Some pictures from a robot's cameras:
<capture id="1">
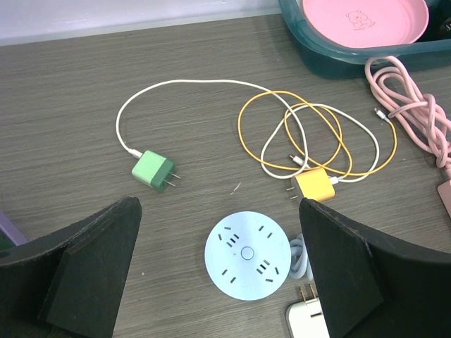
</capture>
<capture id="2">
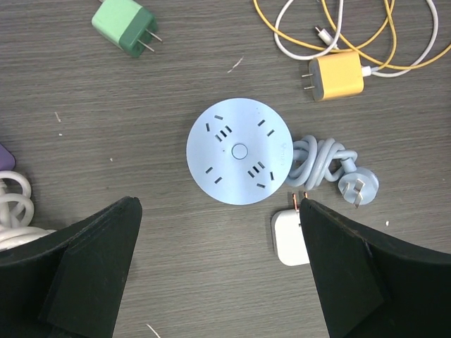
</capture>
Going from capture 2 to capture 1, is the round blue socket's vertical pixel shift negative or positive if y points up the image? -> negative
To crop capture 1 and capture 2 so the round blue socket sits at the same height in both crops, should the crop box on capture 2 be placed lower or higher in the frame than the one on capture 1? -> higher
